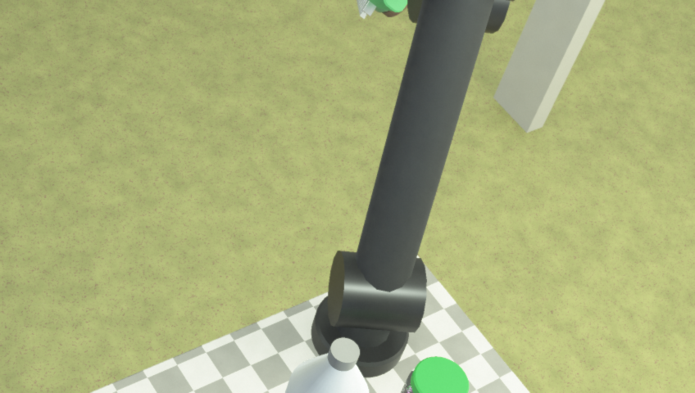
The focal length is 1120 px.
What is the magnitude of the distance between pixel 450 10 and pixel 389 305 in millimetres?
403

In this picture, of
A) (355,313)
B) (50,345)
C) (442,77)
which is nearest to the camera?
(442,77)

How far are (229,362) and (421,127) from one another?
1.389ft

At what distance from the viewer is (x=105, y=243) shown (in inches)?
105.34

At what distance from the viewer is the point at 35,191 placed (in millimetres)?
2732

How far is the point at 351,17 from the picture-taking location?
3460 millimetres

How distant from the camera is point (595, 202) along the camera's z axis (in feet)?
10.35

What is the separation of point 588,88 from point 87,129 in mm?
1542

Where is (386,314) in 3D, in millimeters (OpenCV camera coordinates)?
(49, 149, 1416)

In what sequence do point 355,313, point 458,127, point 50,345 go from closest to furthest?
point 355,313 < point 50,345 < point 458,127

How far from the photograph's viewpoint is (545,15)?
3.07 m

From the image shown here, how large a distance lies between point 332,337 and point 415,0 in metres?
0.45

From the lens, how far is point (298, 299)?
2695 millimetres

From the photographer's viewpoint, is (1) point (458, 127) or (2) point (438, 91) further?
(1) point (458, 127)

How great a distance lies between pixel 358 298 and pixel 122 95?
1.77 m

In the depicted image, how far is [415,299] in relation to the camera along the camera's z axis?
55.75 inches

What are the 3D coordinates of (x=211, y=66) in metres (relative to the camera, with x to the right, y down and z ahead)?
(-0.382, -0.366, 3.171)

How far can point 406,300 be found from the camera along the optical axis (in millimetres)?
1414

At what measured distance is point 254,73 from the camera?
10.474 ft

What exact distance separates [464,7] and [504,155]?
2037 mm

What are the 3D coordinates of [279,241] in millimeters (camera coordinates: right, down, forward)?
(-168, 113, 2800)

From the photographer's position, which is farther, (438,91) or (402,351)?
(402,351)
